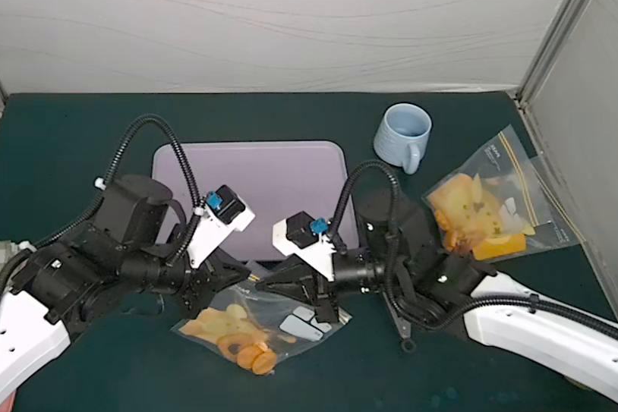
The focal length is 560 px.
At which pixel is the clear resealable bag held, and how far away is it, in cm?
(525, 213), 85.3 cm
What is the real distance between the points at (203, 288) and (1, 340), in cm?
21.4
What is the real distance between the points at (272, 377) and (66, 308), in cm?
47.9
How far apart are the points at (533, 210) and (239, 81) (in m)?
0.655
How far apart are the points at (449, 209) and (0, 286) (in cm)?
79.3
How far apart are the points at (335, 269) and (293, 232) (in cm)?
9.0
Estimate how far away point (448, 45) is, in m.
1.145
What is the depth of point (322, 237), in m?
0.639
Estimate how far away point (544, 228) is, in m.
0.986
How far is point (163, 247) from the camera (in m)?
0.623
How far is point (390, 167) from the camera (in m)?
1.126
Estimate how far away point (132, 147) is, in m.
0.562
